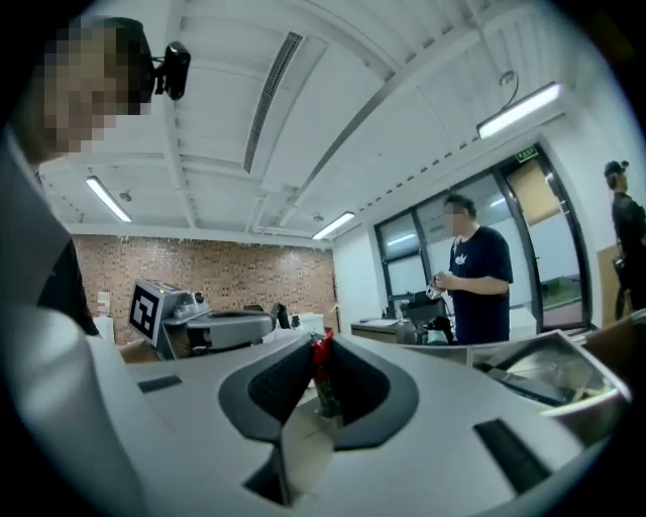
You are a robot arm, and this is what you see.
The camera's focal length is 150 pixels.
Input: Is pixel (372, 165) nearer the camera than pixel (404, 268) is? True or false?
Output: True
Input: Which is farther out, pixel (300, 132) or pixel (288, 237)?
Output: pixel (288, 237)
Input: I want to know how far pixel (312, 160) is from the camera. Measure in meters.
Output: 1.47
